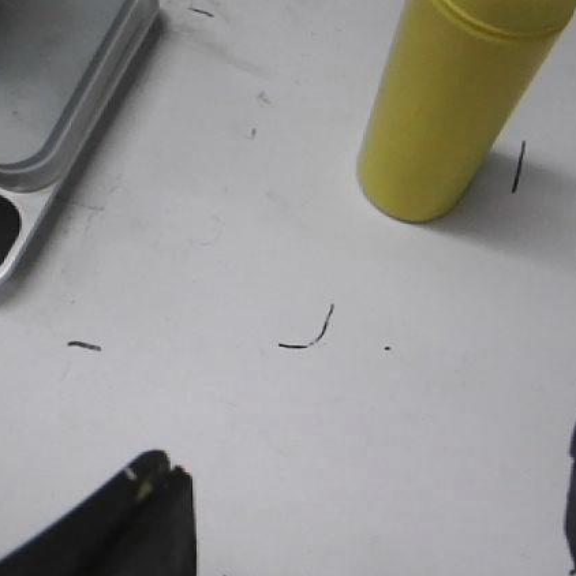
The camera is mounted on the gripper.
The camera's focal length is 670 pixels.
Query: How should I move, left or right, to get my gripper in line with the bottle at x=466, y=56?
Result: For the bottle at x=466, y=56, it's right.
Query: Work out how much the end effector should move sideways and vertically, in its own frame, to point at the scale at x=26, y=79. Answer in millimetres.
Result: The gripper should go 165mm to the left and 60mm up.
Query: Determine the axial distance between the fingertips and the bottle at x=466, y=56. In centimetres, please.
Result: Around 18.1cm to go.
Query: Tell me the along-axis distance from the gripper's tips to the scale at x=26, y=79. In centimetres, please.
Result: I'd say 24.2cm.
